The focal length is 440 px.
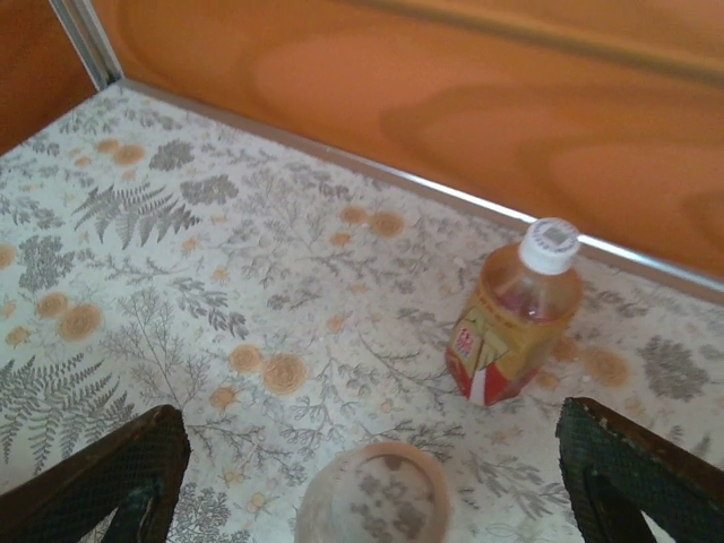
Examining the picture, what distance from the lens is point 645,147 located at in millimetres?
411

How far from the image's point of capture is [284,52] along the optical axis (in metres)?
0.534

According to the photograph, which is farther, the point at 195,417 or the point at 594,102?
the point at 594,102

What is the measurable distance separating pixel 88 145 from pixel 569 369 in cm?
64.6

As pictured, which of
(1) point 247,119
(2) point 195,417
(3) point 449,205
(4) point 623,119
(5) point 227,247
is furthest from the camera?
(1) point 247,119

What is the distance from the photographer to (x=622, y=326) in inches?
16.59

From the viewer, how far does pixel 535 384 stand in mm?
389

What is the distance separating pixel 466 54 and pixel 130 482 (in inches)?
18.05

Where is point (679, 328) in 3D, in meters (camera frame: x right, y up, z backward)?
(0.303, -0.051, -0.419)

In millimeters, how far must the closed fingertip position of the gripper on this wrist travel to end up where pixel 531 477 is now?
306

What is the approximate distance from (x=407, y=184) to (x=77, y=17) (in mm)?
556

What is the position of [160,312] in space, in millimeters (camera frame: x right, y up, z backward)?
(-202, -37, -435)

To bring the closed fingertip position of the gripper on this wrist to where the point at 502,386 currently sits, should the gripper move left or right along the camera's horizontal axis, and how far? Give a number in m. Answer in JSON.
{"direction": "right", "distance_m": 0.103}

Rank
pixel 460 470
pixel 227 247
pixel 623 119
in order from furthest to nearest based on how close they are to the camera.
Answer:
pixel 227 247, pixel 623 119, pixel 460 470

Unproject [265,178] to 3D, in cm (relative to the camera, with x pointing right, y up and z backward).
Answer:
(-12.2, 12.1, -54.8)

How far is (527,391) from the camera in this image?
38.5 cm

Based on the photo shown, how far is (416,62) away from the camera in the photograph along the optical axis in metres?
0.461

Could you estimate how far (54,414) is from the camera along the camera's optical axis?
0.376 meters

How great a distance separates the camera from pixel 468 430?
14.38 inches

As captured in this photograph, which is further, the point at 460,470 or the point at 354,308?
the point at 354,308

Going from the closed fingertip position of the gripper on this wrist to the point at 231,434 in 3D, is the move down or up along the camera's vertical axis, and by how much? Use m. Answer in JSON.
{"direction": "down", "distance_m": 0.101}

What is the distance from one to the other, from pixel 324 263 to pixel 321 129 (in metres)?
0.223

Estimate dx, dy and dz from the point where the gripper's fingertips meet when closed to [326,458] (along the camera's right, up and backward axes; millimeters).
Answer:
(-32, -115, -258)

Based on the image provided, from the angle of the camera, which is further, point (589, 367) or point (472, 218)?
point (472, 218)

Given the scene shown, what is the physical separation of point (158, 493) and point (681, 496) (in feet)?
0.285

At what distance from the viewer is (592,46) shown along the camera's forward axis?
373mm

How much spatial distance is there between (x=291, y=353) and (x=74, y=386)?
0.641 feet
